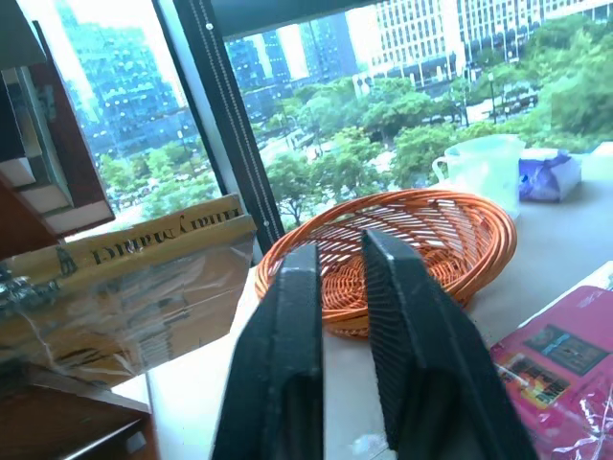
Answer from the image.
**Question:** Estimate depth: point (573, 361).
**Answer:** 8.9 inches

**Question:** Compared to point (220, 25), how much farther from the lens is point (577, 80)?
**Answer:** 13.7 inches

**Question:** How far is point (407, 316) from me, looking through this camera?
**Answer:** 2.6 inches

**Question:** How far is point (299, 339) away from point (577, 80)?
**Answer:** 48.8 inches

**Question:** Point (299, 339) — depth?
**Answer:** 2.5 inches

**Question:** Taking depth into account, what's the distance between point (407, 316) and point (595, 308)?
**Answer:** 10.8 inches

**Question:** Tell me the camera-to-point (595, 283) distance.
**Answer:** 11.5 inches

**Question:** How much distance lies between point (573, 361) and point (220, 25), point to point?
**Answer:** 26.5 inches

